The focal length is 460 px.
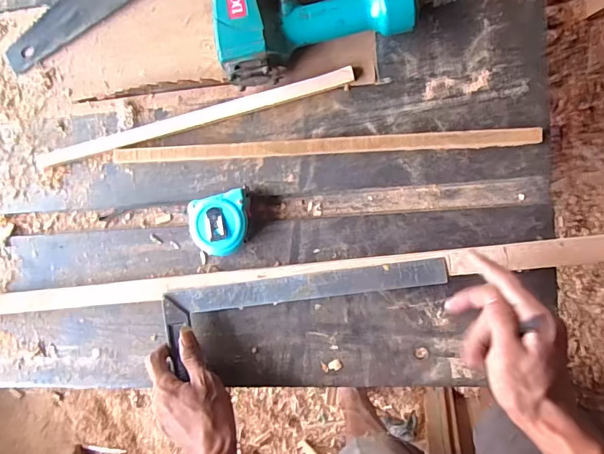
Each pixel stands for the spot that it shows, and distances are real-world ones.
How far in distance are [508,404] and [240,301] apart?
27.8cm

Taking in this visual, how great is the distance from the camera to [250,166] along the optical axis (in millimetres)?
512

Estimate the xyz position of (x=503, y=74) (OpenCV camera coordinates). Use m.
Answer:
(0.202, -0.153, 0.466)

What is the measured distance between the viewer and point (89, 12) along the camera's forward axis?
52.4 centimetres

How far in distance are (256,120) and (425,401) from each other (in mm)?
928

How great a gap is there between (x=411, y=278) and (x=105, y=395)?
1.247 m

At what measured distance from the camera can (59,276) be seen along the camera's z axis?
55.2 cm

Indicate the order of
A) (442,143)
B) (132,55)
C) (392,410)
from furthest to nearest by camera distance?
1. (392,410)
2. (132,55)
3. (442,143)

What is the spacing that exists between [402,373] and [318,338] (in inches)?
3.81

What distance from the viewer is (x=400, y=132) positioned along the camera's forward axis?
0.483 meters

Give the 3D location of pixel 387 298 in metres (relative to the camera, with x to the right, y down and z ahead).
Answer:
(0.092, 0.077, 0.498)

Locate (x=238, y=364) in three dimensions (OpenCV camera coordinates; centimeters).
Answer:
(-7.3, 15.9, 53.4)

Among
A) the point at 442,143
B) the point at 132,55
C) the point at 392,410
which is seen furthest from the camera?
the point at 392,410

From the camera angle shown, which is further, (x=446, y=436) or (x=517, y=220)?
(x=446, y=436)

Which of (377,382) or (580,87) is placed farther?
(580,87)

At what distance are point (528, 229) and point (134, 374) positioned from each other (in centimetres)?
47.0

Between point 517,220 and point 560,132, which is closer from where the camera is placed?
point 517,220

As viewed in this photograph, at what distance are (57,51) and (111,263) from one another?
253mm

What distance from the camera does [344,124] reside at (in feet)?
1.614

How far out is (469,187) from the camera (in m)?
0.483

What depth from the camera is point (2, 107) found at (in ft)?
1.815

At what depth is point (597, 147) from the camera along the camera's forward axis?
1082 mm

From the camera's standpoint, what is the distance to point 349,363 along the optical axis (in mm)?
507
